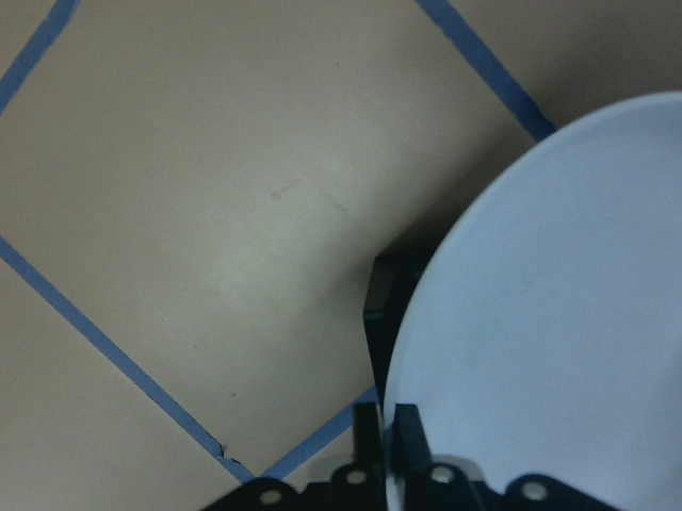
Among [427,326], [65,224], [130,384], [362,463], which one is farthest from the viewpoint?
[130,384]

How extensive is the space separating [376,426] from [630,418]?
0.116m

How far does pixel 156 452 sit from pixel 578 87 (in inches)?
11.42

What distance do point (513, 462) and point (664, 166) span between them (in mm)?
123

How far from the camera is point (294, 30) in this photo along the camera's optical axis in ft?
0.707

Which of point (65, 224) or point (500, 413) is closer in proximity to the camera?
point (500, 413)

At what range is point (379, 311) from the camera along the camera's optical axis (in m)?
0.184

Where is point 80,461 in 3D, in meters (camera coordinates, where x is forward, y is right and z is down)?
(0.298, -0.162, 0.125)

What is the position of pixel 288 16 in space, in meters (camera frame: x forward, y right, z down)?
(0.214, -0.026, -0.102)

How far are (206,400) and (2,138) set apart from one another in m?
0.169

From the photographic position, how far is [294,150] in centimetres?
23.2

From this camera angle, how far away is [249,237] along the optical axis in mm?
246

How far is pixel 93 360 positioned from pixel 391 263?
0.577 ft

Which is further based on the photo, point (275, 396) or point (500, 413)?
point (275, 396)

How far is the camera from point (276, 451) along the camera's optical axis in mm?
282

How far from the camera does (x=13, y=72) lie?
234mm

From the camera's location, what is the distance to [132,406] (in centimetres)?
28.1

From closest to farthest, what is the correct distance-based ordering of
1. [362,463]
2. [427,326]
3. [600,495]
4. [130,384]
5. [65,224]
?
[362,463], [427,326], [600,495], [65,224], [130,384]

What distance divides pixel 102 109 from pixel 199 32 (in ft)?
0.198

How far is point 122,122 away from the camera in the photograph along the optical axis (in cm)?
23.6

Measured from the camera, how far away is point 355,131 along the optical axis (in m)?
0.226

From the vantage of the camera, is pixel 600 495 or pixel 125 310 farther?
pixel 125 310

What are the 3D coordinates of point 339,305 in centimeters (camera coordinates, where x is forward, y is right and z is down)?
(25.3, -0.5, 2.6)
